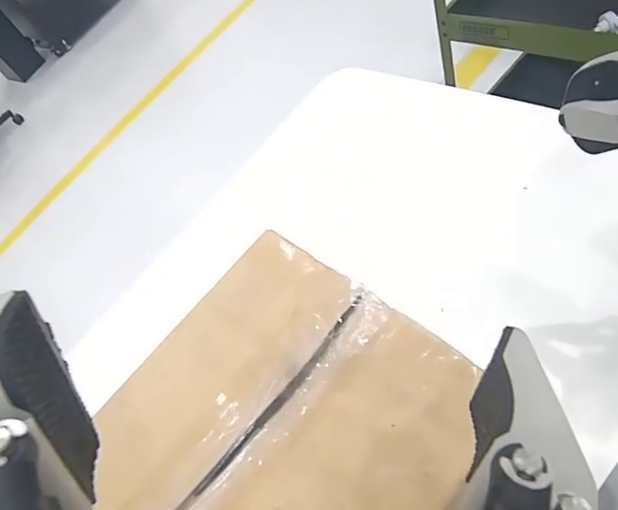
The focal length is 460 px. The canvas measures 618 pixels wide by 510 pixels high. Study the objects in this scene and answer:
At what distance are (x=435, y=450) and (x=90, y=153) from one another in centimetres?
245.3

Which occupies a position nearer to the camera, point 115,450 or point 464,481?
point 464,481

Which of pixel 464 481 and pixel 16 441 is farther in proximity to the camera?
pixel 464 481

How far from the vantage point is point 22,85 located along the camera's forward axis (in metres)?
3.378

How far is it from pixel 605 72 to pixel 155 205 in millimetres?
1733

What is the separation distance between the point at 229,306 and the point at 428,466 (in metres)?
0.194

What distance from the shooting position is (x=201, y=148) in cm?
193.4

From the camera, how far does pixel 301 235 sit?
1.995 feet

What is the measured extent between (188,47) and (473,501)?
2.837 metres

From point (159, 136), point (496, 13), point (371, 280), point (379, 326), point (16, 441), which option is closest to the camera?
point (16, 441)

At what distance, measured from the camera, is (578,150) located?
20.93 inches

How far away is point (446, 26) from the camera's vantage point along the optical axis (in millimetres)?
1056

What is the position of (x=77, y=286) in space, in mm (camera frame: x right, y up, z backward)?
(-916, -118, -1721)

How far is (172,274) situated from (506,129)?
479 mm

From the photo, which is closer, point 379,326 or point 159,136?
point 379,326

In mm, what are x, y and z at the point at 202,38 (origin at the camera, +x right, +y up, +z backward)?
(-584, 1183, -2567)

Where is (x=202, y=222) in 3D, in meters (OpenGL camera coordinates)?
(-0.163, 0.050, -0.697)

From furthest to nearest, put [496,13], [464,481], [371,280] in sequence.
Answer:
[496,13]
[371,280]
[464,481]

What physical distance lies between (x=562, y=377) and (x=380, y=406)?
211mm

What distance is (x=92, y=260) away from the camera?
5.829 feet

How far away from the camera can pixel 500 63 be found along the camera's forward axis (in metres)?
1.697

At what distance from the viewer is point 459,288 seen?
1.587 feet

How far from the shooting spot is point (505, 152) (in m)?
0.567
